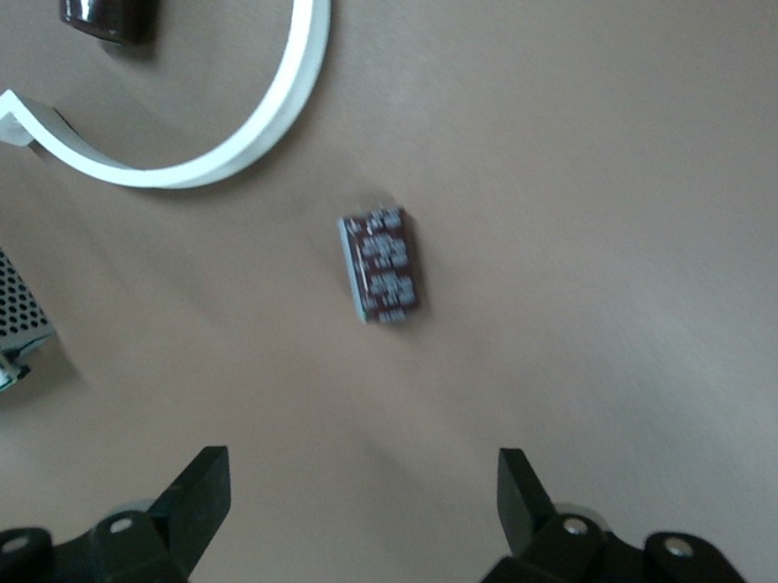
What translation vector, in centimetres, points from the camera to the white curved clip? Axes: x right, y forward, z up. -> (-6.9, 20.3, 6.8)
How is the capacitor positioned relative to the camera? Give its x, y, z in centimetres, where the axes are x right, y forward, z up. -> (-0.4, 20.6, 1.3)
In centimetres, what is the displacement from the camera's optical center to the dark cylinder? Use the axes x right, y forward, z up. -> (-12.3, 20.4, 12.2)
